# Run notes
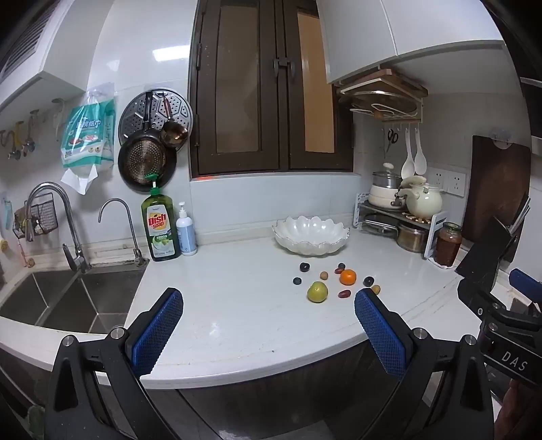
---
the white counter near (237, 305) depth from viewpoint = 45.8 cm
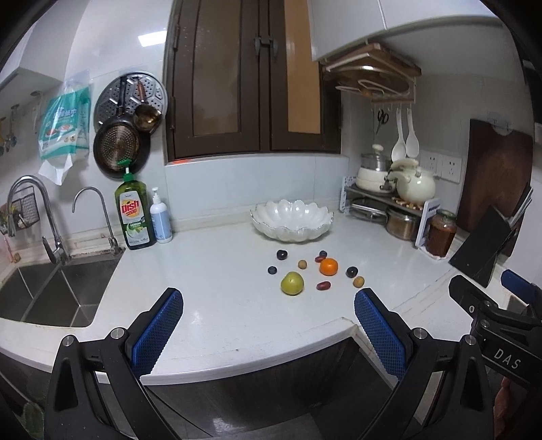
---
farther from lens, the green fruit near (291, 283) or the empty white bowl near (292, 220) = the empty white bowl
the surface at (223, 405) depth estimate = 34.2 cm
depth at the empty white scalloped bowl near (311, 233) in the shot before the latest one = 84.1 cm
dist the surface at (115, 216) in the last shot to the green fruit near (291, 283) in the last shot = 68.4 cm
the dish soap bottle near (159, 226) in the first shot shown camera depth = 62.0 cm
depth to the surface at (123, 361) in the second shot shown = 5.0 cm
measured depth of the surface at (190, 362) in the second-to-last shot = 29.5 cm
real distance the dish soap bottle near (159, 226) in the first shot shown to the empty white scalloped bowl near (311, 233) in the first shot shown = 57.7 cm
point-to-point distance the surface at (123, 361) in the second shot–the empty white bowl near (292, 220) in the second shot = 76.3 cm
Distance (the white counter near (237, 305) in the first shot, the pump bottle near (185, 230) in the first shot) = 34.1 cm
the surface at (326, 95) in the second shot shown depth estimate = 78.4 cm
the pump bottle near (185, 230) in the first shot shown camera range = 66.7 cm
